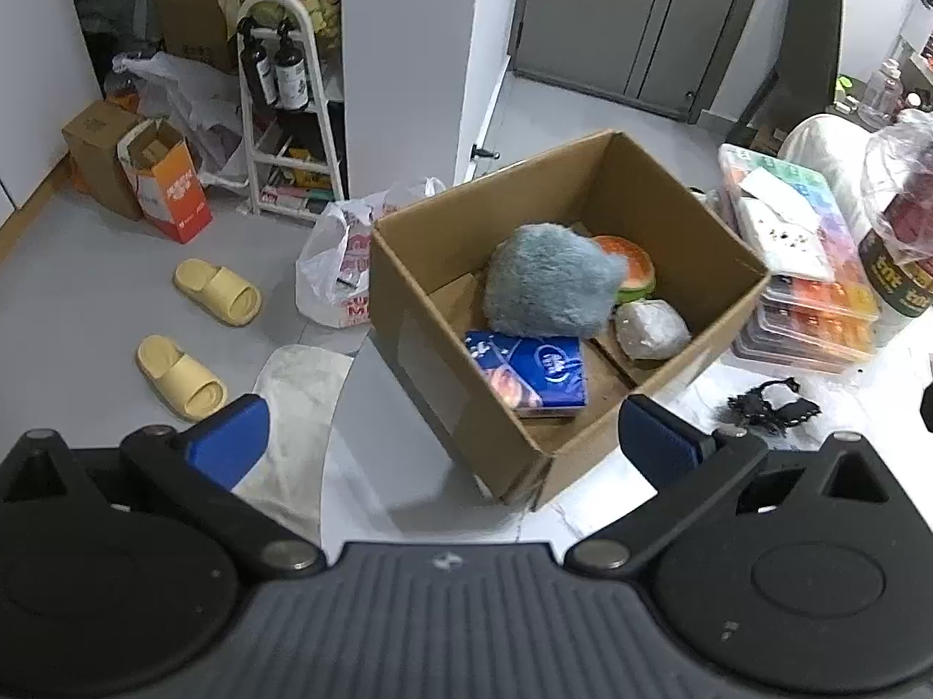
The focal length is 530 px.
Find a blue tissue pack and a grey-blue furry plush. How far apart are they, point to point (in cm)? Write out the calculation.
Blue tissue pack: pixel (537, 374), depth ~ 30.6 cm
Grey-blue furry plush: pixel (552, 283), depth ~ 29.4 cm
Difference in the image plane ~ 5.4 cm
Depth difference = 30.6 - 29.4 = 1.2 cm
Straight-line distance = sqrt(difference in the image plane**2 + depth difference**2) = sqrt(5.4**2 + 1.2**2) = 5.5 cm
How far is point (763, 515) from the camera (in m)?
0.060
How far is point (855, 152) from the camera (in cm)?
102.4
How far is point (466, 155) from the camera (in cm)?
127.4
